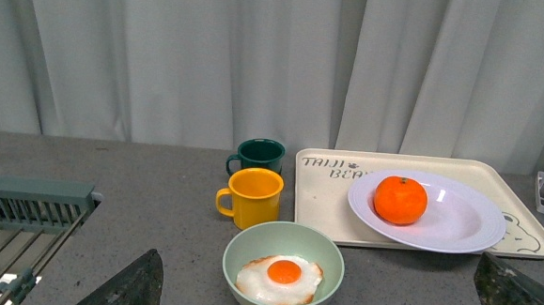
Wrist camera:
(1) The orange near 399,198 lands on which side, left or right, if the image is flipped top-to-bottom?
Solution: right
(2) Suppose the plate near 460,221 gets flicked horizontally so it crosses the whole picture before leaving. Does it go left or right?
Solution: left
